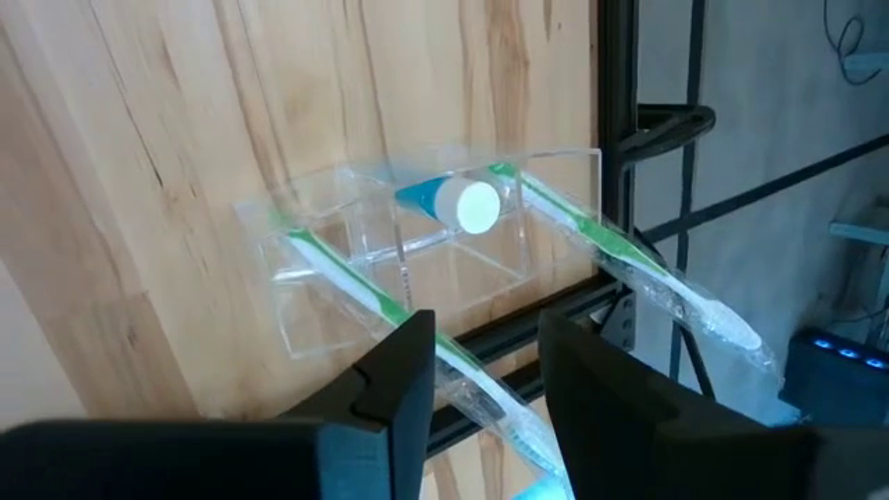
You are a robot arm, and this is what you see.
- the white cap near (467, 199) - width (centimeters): 2.1
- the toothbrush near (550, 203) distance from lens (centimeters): 25.3
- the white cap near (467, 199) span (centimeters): 2.9
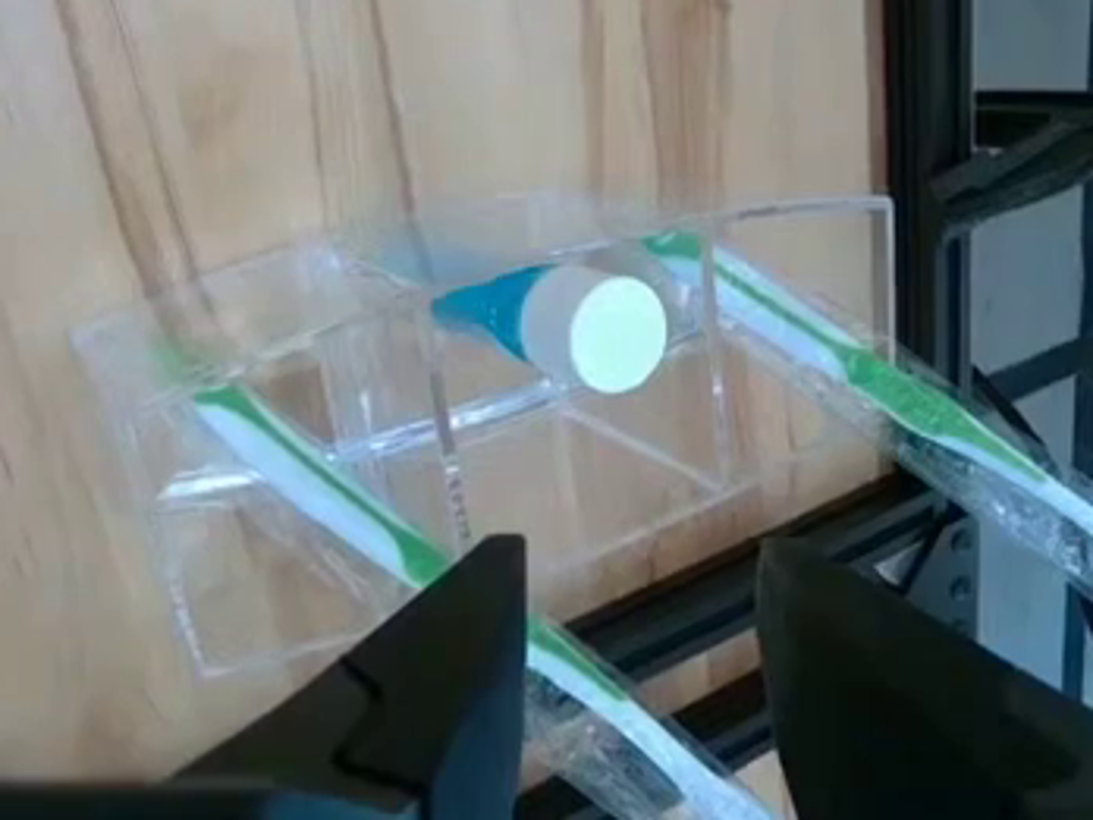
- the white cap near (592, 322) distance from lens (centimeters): 19.3
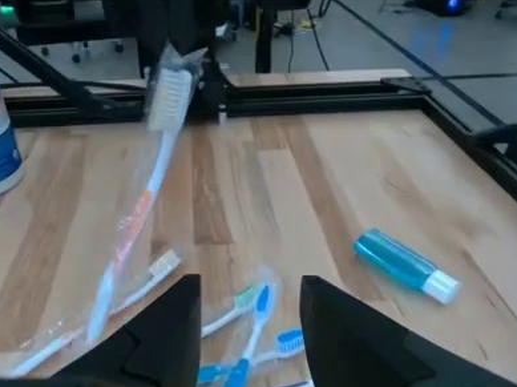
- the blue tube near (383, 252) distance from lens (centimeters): 39.2
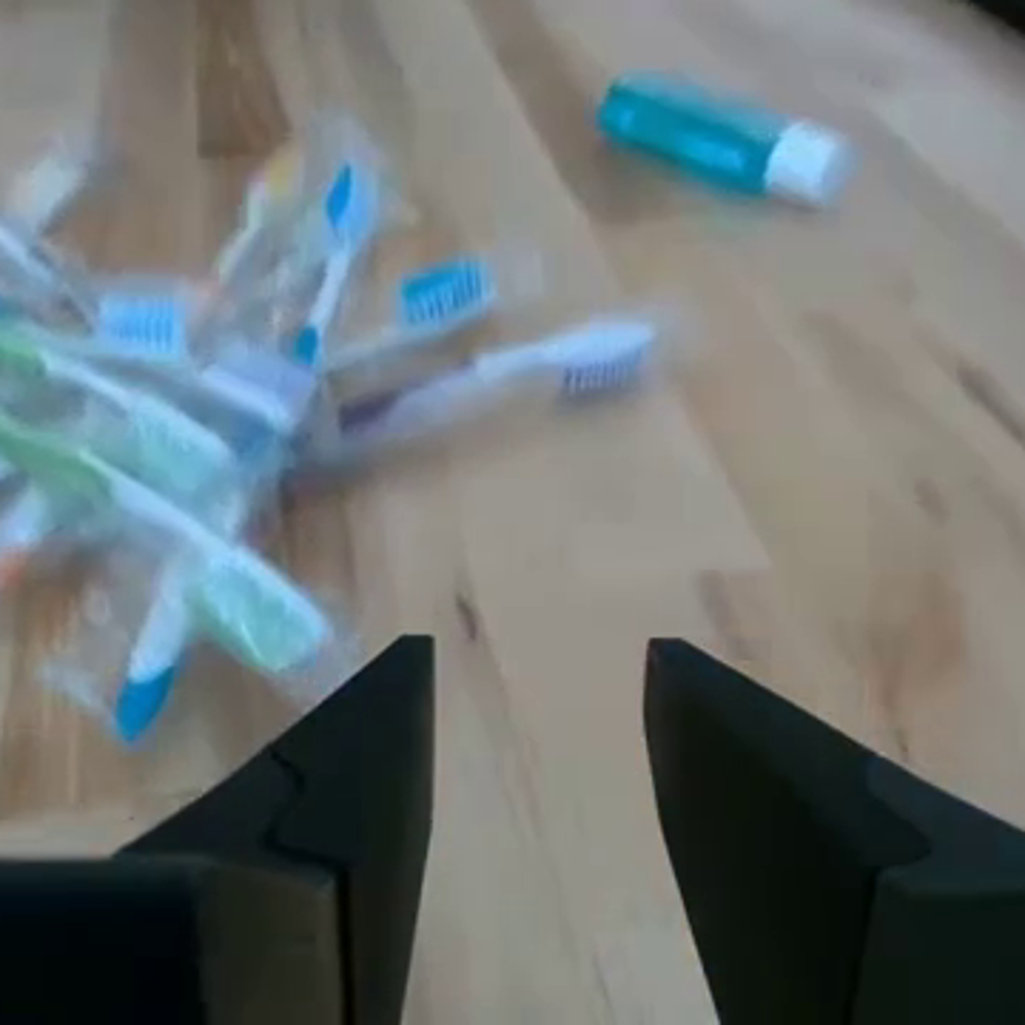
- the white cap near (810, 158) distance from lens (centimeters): 30.6
